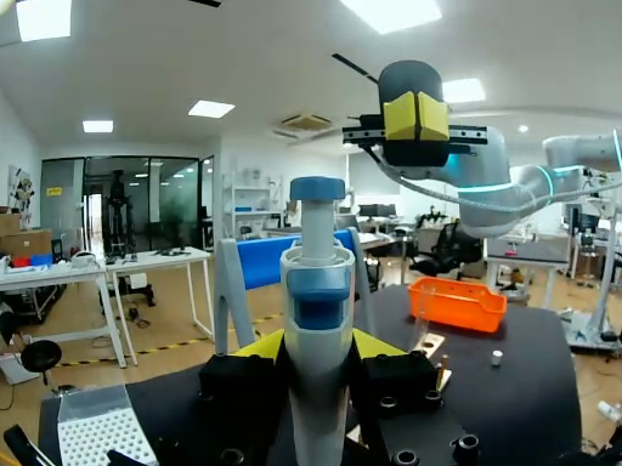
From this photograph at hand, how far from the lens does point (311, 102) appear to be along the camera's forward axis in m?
3.41

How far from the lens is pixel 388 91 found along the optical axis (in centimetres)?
21.4

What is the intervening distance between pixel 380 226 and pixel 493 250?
3.85 metres

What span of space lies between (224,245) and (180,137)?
17.880 feet

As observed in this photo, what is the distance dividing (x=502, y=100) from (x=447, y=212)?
282.0cm

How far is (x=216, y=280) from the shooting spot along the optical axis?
354mm

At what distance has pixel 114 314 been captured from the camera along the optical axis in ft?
6.88

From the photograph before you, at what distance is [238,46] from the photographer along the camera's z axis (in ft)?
6.29

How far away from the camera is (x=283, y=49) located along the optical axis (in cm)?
202.6

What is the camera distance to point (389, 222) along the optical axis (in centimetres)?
549.2

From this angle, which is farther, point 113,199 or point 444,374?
point 113,199

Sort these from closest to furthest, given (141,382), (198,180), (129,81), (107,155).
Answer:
(141,382) < (129,81) < (107,155) < (198,180)

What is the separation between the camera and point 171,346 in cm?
171.4

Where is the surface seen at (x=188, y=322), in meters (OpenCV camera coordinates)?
(-1.188, 0.862, 2.203)

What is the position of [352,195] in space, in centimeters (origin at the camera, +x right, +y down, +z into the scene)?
(62.5, -55.4, 380.1)

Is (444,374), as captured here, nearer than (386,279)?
Yes

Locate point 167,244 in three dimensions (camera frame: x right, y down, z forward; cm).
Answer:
(-324.2, 25.2, 517.5)

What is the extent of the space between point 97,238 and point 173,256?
4028 millimetres

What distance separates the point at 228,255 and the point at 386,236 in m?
2.48

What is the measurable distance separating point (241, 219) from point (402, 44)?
158.24 inches

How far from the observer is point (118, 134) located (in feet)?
12.08

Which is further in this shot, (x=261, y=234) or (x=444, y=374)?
(x=261, y=234)

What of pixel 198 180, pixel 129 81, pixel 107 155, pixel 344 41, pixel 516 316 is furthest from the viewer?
pixel 198 180
